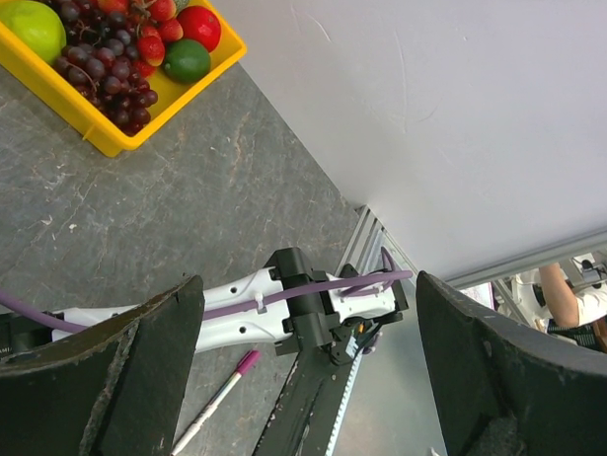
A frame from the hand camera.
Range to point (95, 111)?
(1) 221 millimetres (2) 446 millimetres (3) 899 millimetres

2

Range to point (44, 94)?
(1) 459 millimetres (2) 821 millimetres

1

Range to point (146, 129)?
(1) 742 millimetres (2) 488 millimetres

2

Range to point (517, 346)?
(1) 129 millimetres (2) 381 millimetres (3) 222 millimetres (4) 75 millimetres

4

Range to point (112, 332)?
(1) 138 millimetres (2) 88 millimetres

2

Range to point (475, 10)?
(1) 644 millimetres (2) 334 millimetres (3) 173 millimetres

1

